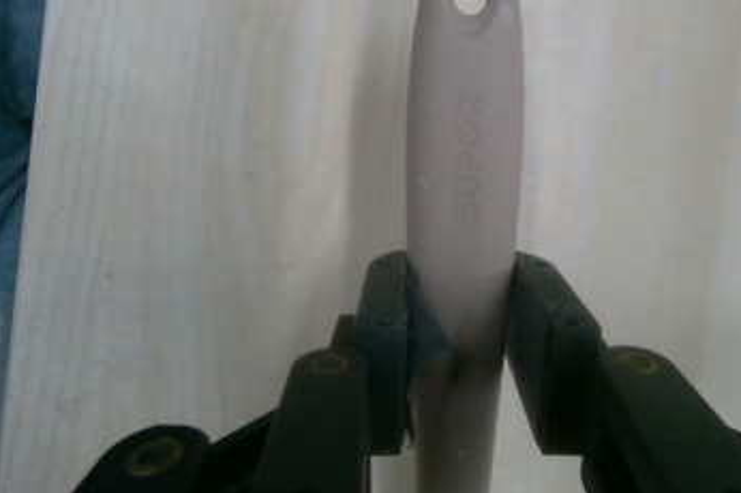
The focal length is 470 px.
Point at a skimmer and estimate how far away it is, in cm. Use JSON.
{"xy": [465, 193], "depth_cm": 8.3}
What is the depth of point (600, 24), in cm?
13.6
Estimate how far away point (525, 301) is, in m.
0.085
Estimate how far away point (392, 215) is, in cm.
13.4
